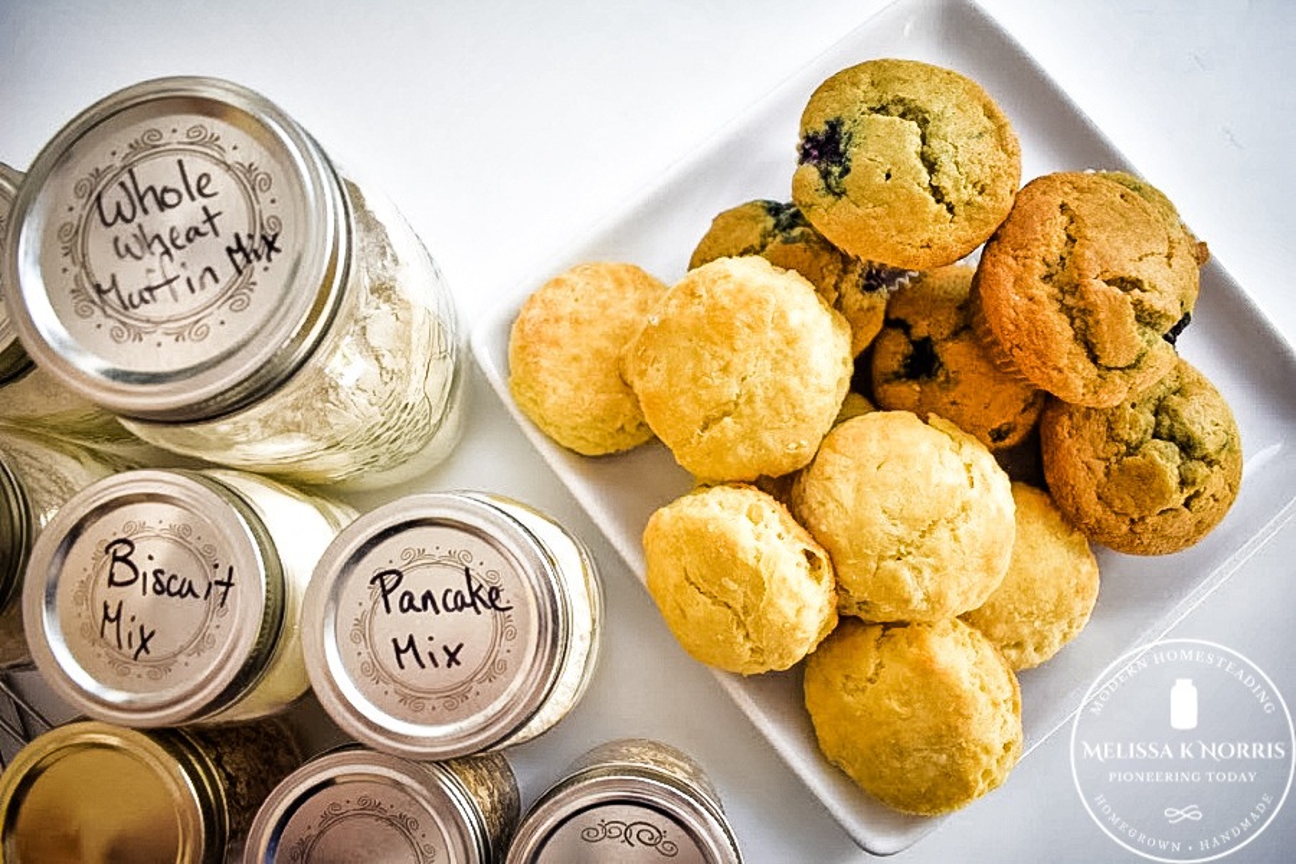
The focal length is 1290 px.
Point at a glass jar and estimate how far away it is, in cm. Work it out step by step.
Position in the image: (176, 596)
Edges: (29, 642), (349, 519)
Span in pixels = sqrt((349 - 29)^2 + (642 - 519)^2) = 343 px
Physical span: about 9.8 cm
Depth = focal length * physical span / span in pixels = 1290 * 9.8 / 343 = 36.9 cm
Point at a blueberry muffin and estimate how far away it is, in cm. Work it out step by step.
Position in the image: (1087, 285)
Edges: (1056, 395), (1119, 176)
Span in pixels = sqrt((1119 - 1056)^2 + (395 - 176)^2) = 228 px
Physical span: about 6.7 cm
Depth = focal length * physical span / span in pixels = 1290 * 6.7 / 228 = 37.9 cm
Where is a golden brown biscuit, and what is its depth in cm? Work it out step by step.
Position in the image: (740, 369)
Edges: (689, 470), (792, 271)
Span in pixels = sqrt((792 - 689)^2 + (470 - 271)^2) = 224 px
Physical span: about 6.6 cm
Depth = focal length * physical span / span in pixels = 1290 * 6.6 / 224 = 38.0 cm
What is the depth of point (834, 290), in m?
0.40
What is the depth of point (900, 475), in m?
0.38
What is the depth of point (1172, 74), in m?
0.47
